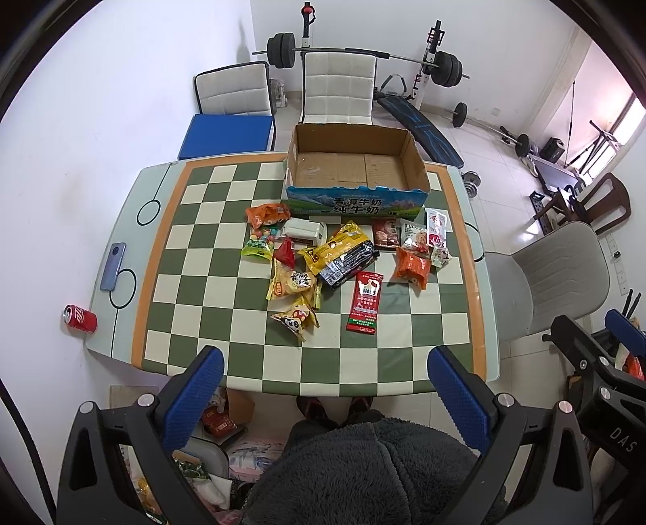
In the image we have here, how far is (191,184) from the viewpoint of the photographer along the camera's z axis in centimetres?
66.0

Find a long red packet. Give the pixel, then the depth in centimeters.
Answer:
(364,303), 52.8 centimeters

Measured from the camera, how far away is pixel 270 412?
1054 mm

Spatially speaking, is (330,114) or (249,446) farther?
(330,114)

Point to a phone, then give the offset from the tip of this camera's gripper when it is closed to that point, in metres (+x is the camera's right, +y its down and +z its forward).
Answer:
(113, 266), offset (-0.639, -0.059, 0.415)

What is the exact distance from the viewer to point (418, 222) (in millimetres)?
618

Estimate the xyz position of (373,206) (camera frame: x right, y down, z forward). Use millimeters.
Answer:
(117, -163, 571)

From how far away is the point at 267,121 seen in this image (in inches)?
42.03

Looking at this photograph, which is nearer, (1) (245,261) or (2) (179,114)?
(1) (245,261)

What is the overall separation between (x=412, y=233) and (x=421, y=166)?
181 mm

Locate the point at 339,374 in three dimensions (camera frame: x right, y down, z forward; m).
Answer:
(0.030, 0.203, 0.478)

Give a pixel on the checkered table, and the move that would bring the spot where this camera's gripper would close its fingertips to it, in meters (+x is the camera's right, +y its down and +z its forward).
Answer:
[202, 298], offset (-0.288, 0.022, 0.400)

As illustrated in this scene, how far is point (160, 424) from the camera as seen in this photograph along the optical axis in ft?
0.204

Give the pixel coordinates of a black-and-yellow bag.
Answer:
[343,252]

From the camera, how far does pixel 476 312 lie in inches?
20.80

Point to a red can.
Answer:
(80, 318)

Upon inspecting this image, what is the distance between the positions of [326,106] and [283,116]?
0.910 m

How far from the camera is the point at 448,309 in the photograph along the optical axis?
0.531 metres

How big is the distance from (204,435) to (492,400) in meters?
1.227

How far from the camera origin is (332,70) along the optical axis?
99.7 centimetres

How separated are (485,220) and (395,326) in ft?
5.023

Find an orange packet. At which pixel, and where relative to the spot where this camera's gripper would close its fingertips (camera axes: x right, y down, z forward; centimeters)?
(413,266), offset (19.7, -5.2, 39.6)

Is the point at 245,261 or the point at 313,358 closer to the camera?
the point at 313,358
